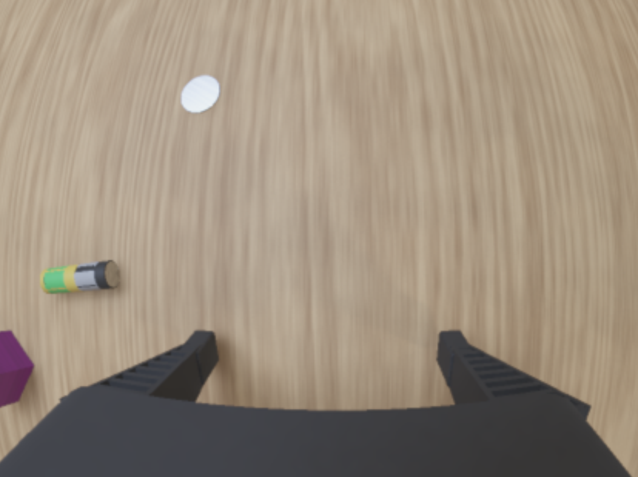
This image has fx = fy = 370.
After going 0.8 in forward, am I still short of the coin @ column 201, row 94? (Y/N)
Y
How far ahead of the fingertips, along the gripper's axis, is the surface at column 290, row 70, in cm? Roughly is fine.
5 cm
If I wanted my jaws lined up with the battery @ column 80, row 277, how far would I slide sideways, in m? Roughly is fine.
left 0.12 m
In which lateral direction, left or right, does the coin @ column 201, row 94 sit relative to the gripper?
left
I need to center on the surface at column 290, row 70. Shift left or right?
left
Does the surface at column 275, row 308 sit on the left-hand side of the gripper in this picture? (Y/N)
Y
